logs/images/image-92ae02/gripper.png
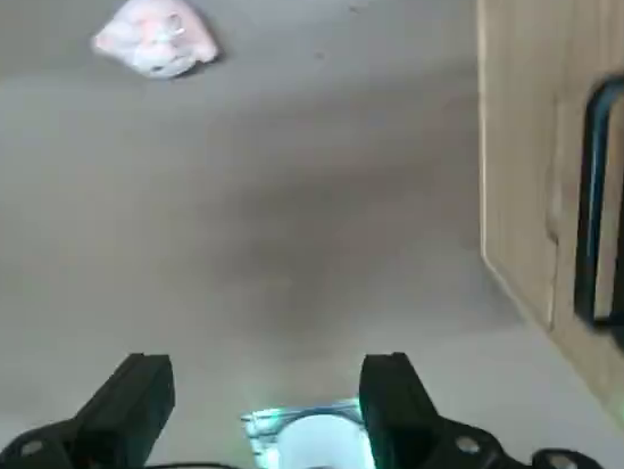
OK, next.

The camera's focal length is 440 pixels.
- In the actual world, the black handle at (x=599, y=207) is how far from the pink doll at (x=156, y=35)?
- Estimated: 14.1 in.
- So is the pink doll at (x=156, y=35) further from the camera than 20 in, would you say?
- No
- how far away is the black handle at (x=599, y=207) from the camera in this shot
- 10.2 in or so.
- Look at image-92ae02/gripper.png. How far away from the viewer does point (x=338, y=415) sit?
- 26.8 in, roughly.
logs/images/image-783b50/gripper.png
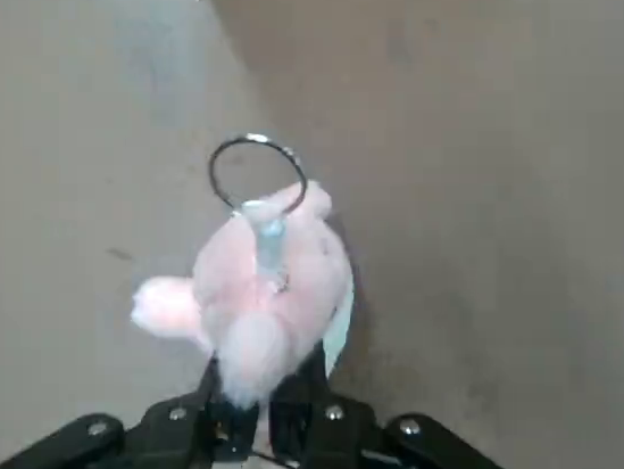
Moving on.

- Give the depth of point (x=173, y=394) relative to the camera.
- The camera is 11.6 in from point (x=173, y=394).
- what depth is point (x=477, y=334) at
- It's 12.2 in away.
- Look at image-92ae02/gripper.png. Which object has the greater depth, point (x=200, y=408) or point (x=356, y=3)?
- My answer is point (x=200, y=408).
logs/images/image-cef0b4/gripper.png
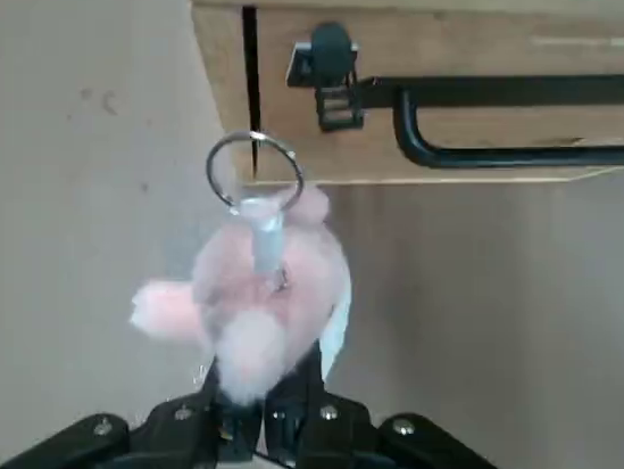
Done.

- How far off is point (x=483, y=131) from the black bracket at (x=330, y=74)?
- ~6.0 in
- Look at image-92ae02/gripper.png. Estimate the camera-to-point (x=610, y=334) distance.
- About 12.6 in.
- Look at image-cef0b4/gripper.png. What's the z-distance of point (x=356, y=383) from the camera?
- Close to 16.9 in.
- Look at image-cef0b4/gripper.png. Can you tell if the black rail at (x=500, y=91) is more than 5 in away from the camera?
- Yes
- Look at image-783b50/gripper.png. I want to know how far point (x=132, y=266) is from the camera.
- It's about 12.2 in away.
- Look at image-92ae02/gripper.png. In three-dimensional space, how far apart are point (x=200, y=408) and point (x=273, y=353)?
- Roughly 6.1 in in a straight line.
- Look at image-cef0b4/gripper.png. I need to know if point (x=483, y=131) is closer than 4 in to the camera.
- No
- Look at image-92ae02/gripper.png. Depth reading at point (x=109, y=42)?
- 15.0 in.
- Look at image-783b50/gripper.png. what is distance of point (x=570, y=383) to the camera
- 12.0 in or so.
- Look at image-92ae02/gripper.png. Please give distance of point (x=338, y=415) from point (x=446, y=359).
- I get 7.3 in.
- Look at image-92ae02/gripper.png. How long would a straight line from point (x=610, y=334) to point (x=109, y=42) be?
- They're about 18.4 in apart.
